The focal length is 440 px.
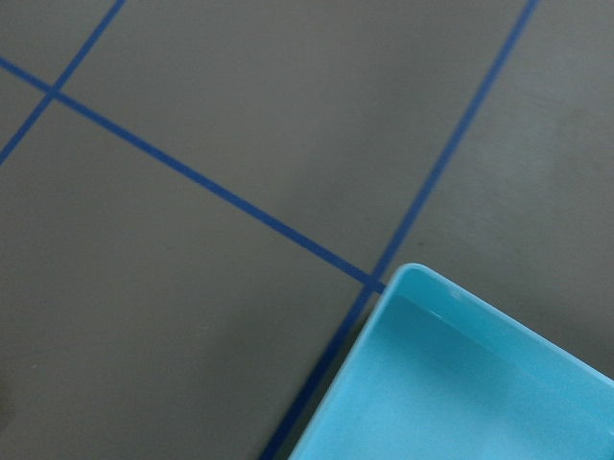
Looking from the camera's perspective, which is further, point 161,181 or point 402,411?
point 161,181

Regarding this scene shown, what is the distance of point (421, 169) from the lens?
1.435ft

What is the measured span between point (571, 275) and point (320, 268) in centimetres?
23.1

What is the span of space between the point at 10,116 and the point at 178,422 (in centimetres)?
36.9

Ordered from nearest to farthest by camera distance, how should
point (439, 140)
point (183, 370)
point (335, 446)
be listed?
point (335, 446) < point (183, 370) < point (439, 140)

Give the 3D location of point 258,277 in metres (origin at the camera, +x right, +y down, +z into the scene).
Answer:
(-0.046, 0.047, 0.423)

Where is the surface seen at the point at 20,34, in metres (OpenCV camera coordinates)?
(-0.326, -0.220, 0.500)

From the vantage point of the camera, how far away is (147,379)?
0.407 metres

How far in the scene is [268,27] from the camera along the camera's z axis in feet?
1.590

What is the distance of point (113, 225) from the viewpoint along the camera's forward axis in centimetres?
44.0

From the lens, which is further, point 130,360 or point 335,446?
point 130,360

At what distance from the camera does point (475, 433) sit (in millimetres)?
377

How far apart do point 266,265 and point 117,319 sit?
0.492ft

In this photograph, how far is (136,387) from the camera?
0.406m

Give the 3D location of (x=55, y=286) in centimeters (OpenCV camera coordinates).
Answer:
(-24.5, 5.6, 42.9)

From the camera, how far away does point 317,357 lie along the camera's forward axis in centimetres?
40.0

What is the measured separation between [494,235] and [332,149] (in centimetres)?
17.7

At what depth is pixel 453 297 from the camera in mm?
363

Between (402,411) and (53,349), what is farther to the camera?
(53,349)

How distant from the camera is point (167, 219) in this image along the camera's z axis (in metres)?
0.439

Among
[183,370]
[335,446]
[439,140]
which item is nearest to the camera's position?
[335,446]

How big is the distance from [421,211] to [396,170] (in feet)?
0.158

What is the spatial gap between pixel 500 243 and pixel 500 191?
0.171 feet
